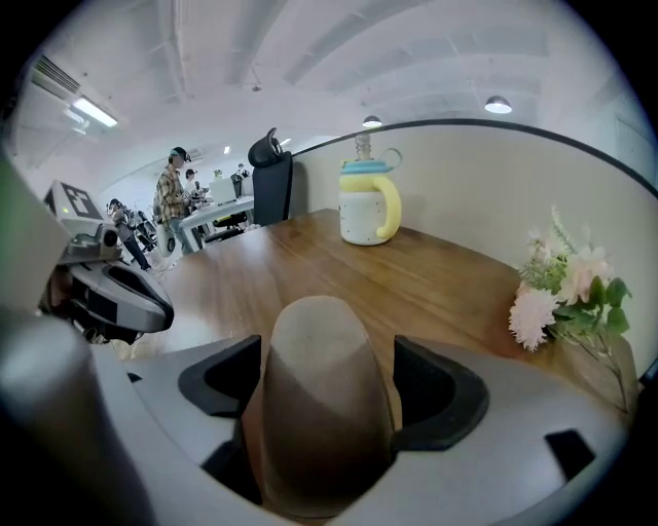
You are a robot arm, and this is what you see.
### Determine whether the beige slipper at (319, 338) is positioned farther from the camera than pixel (219, 146). (Y/N)
N.

### Is pixel (445, 170) less than 10 centimetres away from where the picture was taken? (Y/N)
N.

### Does pixel (301, 121) appear closer to the camera than pixel (329, 347) in this picture? (Y/N)
N.

### How far off is pixel (234, 198) from whoever took this picture? Round it. Don't use digits.
One hundred fifty-six centimetres.

### Tell me the distance from the viewpoint to pixel (431, 260). Round it. Don't use digits.
Twenty-five centimetres.

### please estimate depth for pixel (316, 135)
Round it. Don't use digits.
Three hundred sixty-five centimetres.

### Estimate the distance that separates the beige slipper at (319, 338) and pixel (431, 260). Round it. Don't use digits.
Twenty-six centimetres.

### What is the direct line distance between pixel (219, 146) and pixel (316, 135)? Round it. Don't use digits.
Two hundred fifty-six centimetres.

